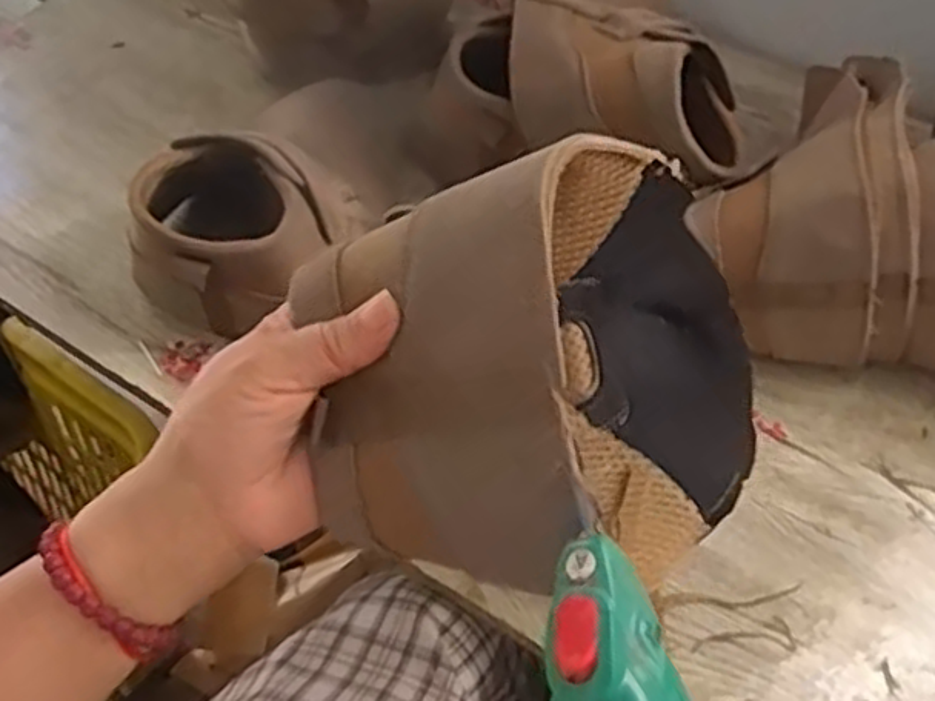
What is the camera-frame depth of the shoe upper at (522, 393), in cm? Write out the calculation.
Edge pixels: (294, 321), (738, 321)
Physical size across the view ≈ 20.3 cm
Apparent size = 738 − 294 = 444 px
Focal length ≈ 950 px
Distance = focal length × physical size ÷ apparent size = 950 × 20.3 ÷ 444 = 43.4 cm
